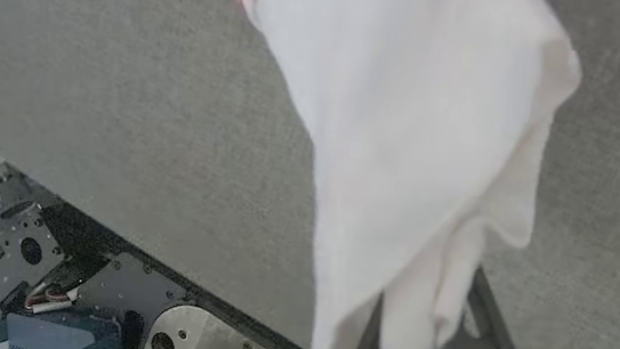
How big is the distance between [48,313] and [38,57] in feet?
1.118

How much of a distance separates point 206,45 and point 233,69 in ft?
0.041

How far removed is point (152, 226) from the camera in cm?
23.1

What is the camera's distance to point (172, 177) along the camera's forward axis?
0.713ft

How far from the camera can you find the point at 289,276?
20.0 centimetres

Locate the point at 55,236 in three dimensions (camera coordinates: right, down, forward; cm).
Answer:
(-19.7, 5.0, 48.8)

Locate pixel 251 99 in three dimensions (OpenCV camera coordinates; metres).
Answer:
(-0.018, -0.024, 0.190)

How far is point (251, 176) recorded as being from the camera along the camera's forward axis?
0.649 feet

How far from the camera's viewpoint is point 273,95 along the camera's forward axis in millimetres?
186

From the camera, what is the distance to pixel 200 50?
0.196 m

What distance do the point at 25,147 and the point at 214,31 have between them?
11.8cm

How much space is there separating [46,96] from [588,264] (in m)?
0.209

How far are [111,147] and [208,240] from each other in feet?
0.171

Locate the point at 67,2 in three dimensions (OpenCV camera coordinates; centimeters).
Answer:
(-8.3, -6.0, 22.2)

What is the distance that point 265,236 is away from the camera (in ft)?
0.660

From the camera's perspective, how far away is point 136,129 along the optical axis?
0.221 m

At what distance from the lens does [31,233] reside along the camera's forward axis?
494 millimetres

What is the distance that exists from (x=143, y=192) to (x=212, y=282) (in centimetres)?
4.3
